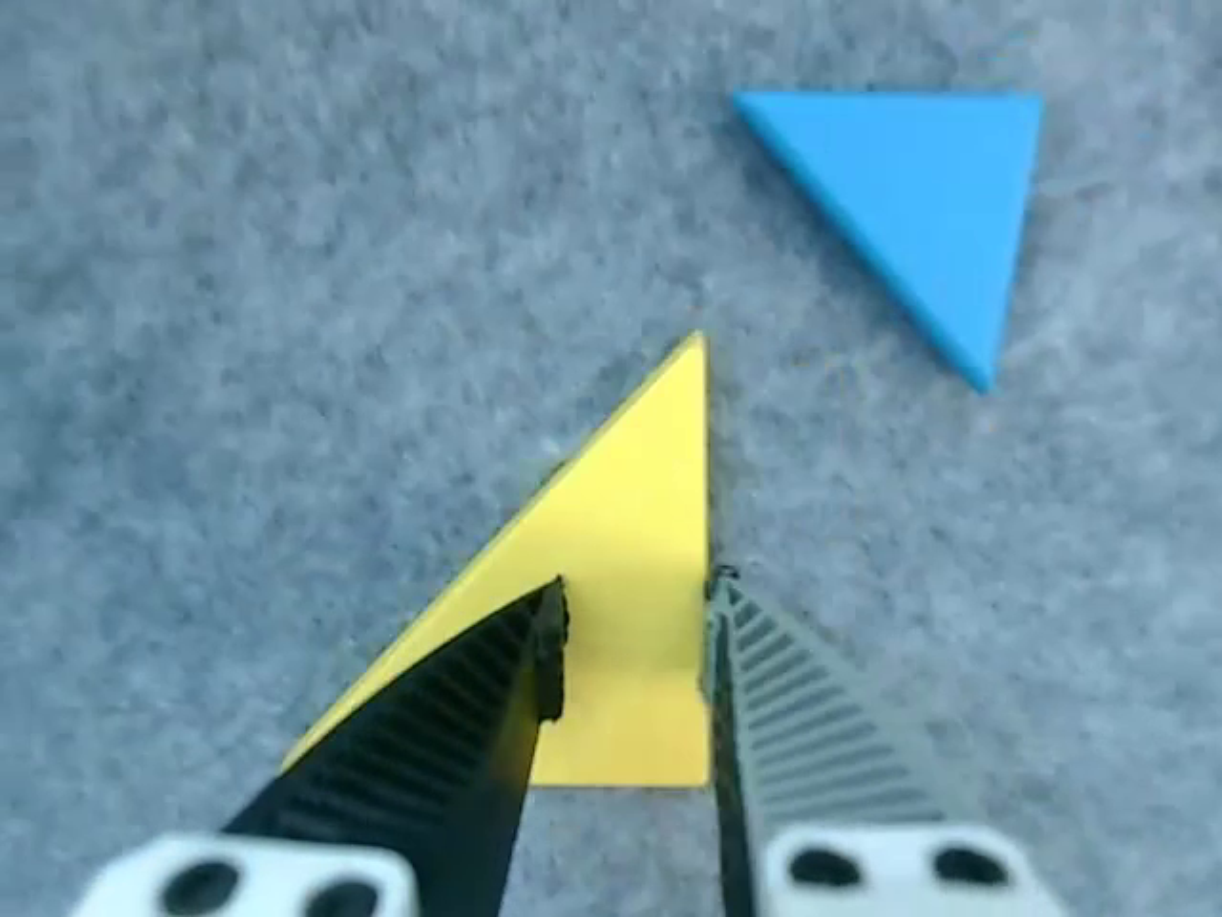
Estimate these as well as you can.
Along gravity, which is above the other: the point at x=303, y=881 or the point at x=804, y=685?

point at x=303, y=881

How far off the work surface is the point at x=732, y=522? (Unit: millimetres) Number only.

0

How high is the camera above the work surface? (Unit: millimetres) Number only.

107

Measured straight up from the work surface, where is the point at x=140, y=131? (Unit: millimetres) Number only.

0

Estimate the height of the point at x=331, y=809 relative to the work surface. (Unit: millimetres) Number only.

45

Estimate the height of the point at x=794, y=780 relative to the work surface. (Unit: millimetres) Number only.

42

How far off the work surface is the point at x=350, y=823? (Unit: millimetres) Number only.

46

